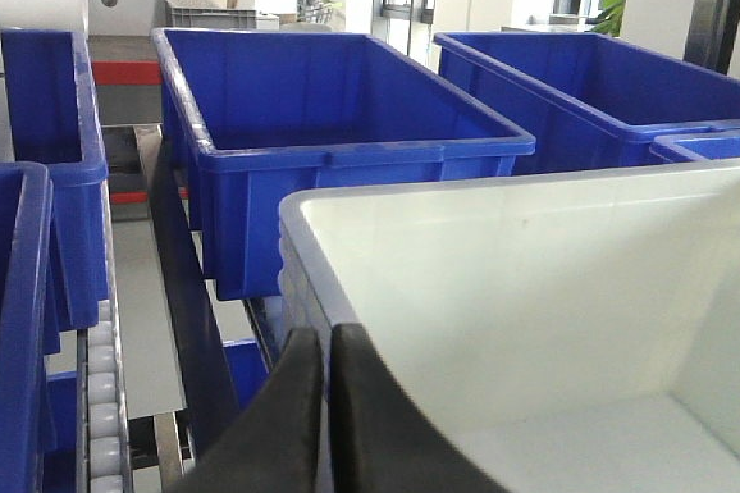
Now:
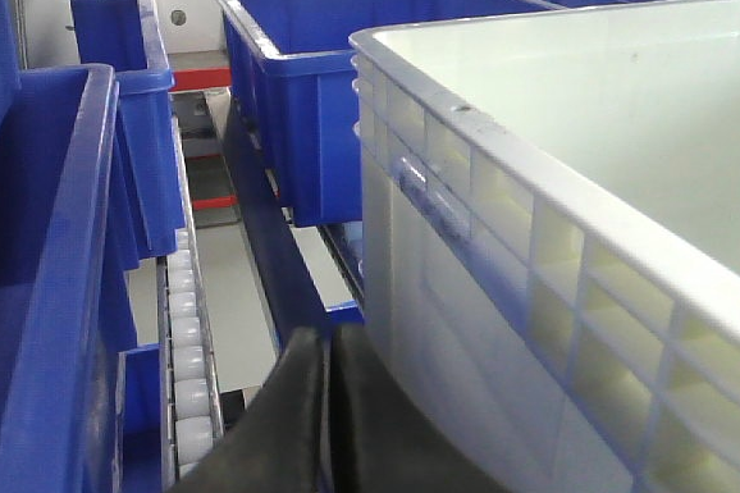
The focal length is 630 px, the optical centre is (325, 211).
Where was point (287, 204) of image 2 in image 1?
[211, 276]
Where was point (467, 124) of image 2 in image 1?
hidden
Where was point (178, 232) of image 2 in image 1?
[101, 303]
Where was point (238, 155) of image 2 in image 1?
[166, 212]
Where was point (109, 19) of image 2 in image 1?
[41, 57]
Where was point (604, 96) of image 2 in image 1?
[497, 252]
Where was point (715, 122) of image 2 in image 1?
[588, 271]
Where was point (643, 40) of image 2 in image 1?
[532, 209]
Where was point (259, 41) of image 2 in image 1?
[195, 127]
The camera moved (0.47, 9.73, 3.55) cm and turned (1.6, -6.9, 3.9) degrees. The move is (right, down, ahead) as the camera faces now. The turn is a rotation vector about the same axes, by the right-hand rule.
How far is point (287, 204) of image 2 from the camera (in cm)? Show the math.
Same point in image 1: (211, 276)
Lens distortion: small
Corrected for the turn = (211, 276) rotated by (-1.6, 6.9, -3.9) degrees = (293, 298)
Shift in y = 298 - 204 = 94 px
Pixels from centre = 298 - 211 = 87 px
Depth = (focal length * move down - pixels from centre * move ahead) / shift = (630 * 9.73 - 87 * 3.55) / 94 = (6129.9 - 308.85) / 94 = 5821.05 / 94 = 61.9 cm
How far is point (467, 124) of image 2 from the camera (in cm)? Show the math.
Same point in image 1: hidden, so can't triangulate
Depth by eye ~ 20.3 cm
